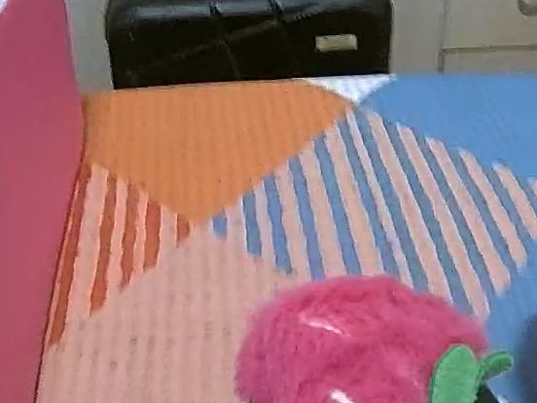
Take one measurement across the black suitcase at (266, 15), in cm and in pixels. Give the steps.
True size ≈ 34.8 cm
Endpoints: (106, 25), (391, 9)
Size in the image = sqrt((391 - 106)^2 + (25 - 9)^2) = 285 px
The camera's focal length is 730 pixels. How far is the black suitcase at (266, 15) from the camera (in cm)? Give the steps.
Distance = focal length * true size / size in the image = 730 * 34.8 / 285 = 89.1 cm
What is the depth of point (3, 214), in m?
0.203
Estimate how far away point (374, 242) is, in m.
0.298
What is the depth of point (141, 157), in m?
0.333
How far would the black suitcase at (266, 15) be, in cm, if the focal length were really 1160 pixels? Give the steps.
Distance = focal length * true size / size in the image = 1160 * 34.8 / 285 = 141.6 cm
